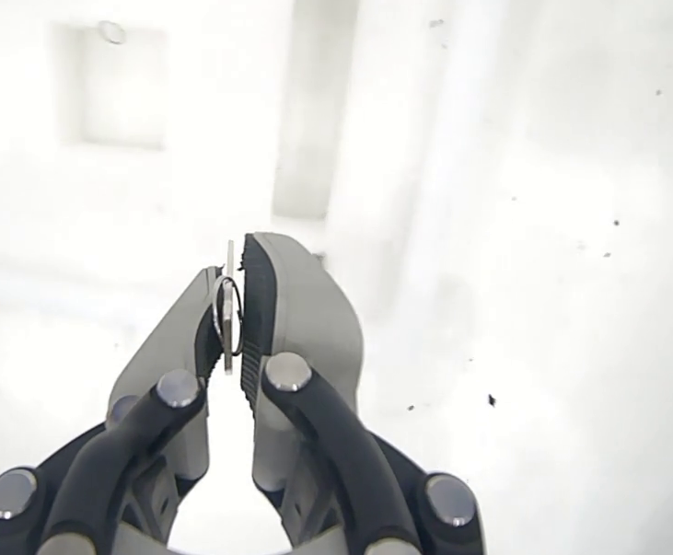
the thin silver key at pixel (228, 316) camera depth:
106 millimetres
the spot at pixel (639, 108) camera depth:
211 millimetres
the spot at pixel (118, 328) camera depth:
244 millimetres
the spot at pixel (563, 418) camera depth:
276 millimetres
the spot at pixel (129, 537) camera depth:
59 millimetres
